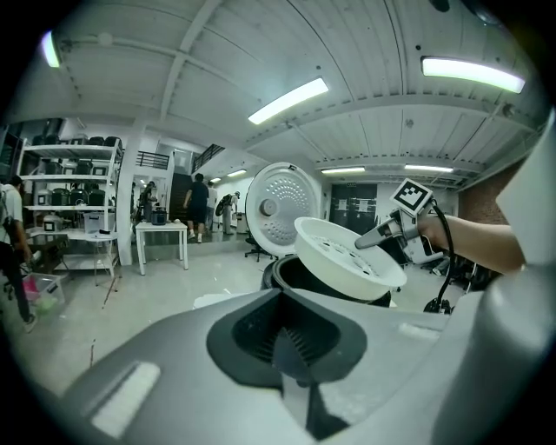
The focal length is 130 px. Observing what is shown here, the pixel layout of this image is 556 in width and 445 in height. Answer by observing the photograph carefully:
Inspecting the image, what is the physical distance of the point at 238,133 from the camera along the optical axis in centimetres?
262.3

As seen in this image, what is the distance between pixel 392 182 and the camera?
3.519m

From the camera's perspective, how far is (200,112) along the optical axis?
5.909 ft

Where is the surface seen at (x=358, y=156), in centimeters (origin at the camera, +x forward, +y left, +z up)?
(303.0, -215.0, 185.1)

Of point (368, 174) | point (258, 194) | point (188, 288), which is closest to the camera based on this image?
point (258, 194)

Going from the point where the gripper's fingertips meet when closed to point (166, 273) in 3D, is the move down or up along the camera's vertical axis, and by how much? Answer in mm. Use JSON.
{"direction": "down", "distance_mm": 745}

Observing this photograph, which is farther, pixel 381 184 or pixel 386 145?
pixel 381 184

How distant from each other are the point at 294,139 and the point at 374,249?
3166mm

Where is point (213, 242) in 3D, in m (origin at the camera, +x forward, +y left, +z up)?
(2.941, 1.585, -0.439)

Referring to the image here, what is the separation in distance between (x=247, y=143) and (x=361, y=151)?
290.8 centimetres

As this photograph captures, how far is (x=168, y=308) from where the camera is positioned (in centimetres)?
103.2

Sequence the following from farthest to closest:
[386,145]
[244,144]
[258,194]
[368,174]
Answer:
[368,174]
[244,144]
[386,145]
[258,194]

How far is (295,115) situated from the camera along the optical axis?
6.343 feet

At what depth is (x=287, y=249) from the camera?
0.375 metres

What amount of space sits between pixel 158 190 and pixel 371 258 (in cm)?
580.2

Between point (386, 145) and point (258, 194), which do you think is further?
point (386, 145)

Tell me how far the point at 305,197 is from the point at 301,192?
25mm

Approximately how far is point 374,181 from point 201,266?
5541 mm

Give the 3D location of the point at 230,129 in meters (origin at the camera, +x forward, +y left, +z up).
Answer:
(2.470, 1.092, 2.129)

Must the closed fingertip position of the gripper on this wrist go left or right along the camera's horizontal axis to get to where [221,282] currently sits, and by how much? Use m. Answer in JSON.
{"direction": "left", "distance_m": 0.881}

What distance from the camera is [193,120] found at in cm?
199.4

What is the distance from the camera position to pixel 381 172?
3.287m

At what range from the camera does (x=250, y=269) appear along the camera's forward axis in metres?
2.382

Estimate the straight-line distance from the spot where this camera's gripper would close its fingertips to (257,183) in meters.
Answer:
0.254

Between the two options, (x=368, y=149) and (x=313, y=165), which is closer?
(x=368, y=149)

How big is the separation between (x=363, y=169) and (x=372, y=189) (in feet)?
6.101

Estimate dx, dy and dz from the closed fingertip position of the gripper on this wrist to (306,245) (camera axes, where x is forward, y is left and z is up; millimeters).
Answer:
(60, -27, 26)
